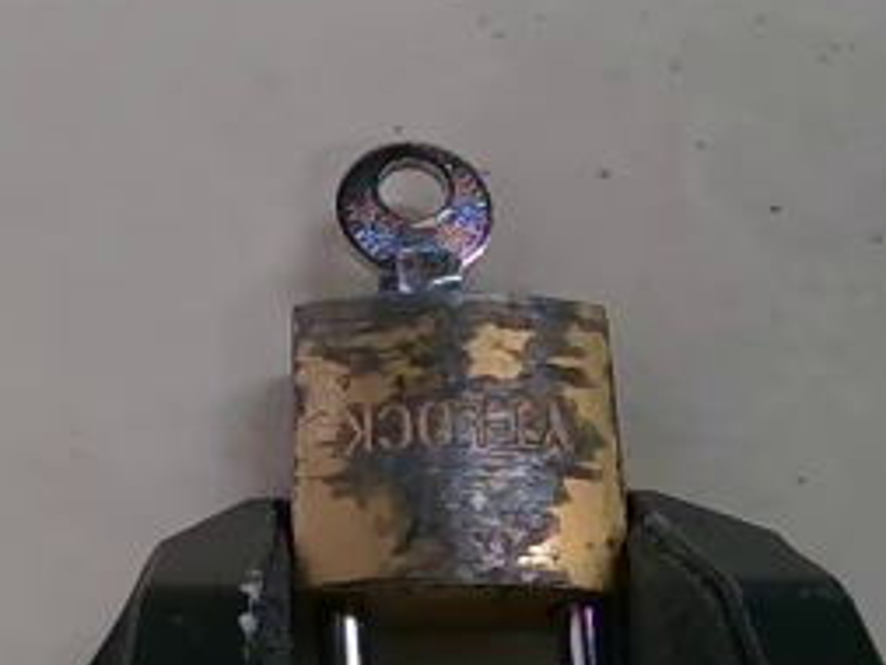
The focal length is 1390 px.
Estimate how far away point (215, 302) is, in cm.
11.3
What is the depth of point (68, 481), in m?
0.107
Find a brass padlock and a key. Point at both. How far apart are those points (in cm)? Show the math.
Brass padlock: at (457, 446), depth ≈ 10.1 cm
Key: at (411, 218), depth ≈ 11.6 cm
Gap in the image plane ≈ 1.9 cm
Depth gap = 11.6 − 10.1 = 1.5 cm
Straight-line distance = √(gap in the image plane² + depth gap²) = √(1.9² + 1.5²) = 2.4 cm
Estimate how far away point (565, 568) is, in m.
0.099
